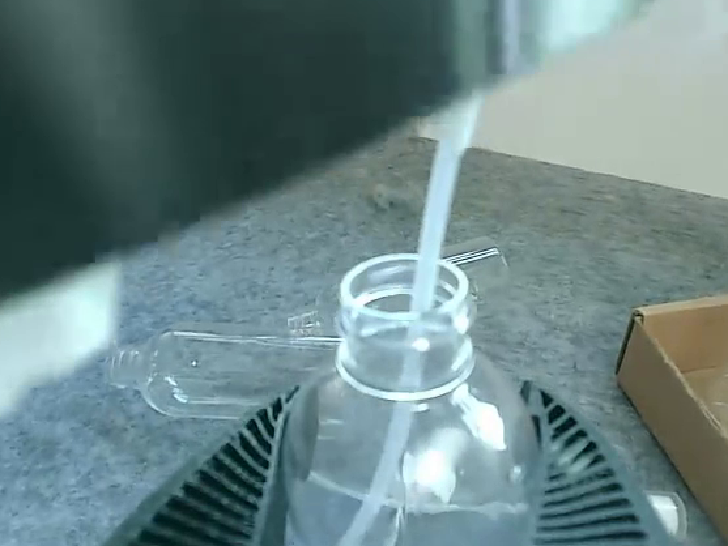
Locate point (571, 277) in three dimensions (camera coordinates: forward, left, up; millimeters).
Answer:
(343, -122, -3)

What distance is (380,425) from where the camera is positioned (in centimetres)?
10.9

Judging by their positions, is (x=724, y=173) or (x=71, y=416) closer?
(x=71, y=416)

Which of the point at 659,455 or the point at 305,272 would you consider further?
the point at 305,272

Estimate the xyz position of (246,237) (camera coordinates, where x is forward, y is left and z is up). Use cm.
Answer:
(39.3, 7.8, 2.4)

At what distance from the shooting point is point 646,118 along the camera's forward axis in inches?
16.30

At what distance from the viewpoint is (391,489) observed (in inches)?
4.33

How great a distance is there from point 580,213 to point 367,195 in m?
0.150

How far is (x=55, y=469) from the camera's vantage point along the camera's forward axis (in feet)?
0.821

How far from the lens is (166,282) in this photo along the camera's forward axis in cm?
35.4

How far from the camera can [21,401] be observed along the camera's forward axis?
0.926 ft

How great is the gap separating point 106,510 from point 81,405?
0.062 meters

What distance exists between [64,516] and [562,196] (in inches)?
13.86

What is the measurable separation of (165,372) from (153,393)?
14mm

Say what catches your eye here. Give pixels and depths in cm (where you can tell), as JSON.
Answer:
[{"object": "clear bottle", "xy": [407, 455]}, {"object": "dip tube", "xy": [439, 220]}, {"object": "held bottle", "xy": [212, 369], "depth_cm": 29.4}]

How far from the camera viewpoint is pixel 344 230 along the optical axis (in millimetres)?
394

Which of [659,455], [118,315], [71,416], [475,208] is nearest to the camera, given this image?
[659,455]

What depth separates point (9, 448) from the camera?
0.260 meters
